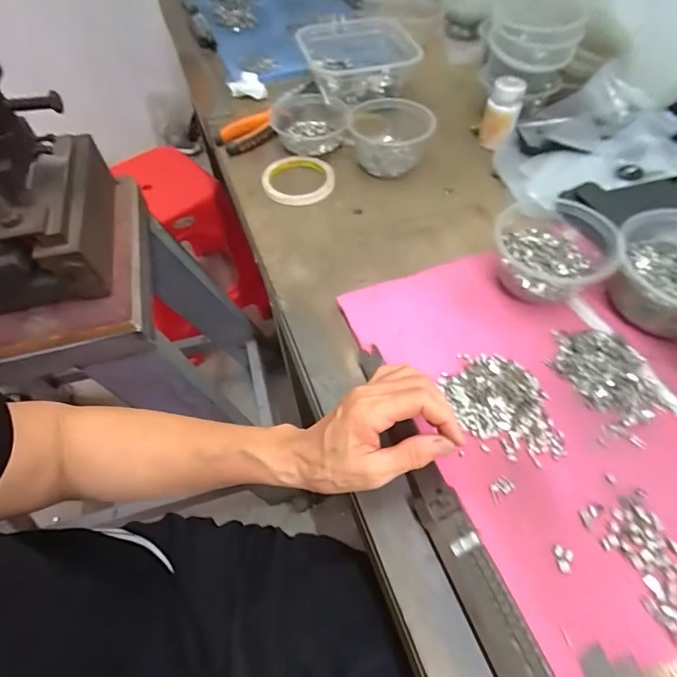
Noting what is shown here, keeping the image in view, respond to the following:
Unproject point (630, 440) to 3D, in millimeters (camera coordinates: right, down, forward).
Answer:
(246, 86, 344)

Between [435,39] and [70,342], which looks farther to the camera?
[435,39]

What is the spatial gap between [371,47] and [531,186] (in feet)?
1.31

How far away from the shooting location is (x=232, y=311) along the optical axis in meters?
0.93

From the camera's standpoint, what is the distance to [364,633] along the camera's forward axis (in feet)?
1.29

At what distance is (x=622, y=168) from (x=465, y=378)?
1.292 feet

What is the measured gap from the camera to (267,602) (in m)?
0.40

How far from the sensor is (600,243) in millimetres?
458

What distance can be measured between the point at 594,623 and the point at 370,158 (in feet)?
1.81

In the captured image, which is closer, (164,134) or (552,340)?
(552,340)

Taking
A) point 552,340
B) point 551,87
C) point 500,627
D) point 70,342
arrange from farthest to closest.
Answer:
point 551,87
point 70,342
point 552,340
point 500,627

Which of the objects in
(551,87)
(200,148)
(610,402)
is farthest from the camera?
(200,148)

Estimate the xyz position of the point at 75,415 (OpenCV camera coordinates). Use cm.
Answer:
(-20.9, 6.1, 32.5)

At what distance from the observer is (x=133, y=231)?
557mm

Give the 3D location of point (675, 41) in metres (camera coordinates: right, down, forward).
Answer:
(0.859, -0.757, 1.042)

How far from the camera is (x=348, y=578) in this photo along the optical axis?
414 millimetres

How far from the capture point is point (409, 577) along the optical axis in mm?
304

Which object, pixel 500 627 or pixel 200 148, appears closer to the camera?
pixel 500 627

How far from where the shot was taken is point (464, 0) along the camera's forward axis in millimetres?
761

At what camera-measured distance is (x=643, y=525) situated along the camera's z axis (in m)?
0.30

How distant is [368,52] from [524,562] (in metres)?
0.80

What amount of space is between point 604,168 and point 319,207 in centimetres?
39.0
